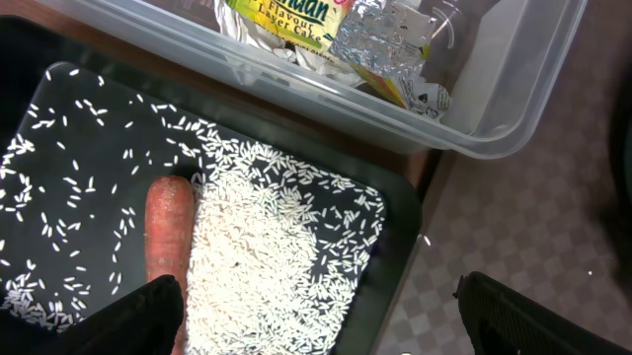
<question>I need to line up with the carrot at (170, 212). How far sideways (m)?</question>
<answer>0.09 metres left.</answer>
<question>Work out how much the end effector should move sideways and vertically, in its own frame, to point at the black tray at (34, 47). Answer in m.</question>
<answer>0.18 metres left, 0.06 metres up.</answer>
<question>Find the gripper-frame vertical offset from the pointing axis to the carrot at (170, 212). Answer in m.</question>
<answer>0.03 metres down.</answer>
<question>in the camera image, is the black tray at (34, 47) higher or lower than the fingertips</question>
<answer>Higher.</answer>
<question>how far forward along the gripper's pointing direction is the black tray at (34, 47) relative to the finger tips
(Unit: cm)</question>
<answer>15 centimetres.</answer>
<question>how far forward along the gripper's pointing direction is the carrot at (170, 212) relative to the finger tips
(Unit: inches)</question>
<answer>3 inches.</answer>
